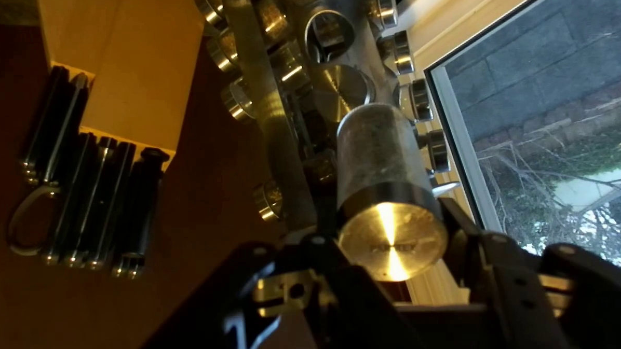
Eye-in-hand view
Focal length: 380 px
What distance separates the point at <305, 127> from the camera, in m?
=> 0.359 metres
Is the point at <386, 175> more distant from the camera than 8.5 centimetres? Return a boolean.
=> true
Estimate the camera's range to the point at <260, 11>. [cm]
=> 34.4 centimetres
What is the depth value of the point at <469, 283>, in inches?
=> 5.2 inches
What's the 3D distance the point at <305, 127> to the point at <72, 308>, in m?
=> 0.322 metres
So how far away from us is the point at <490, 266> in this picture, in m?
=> 0.105 metres
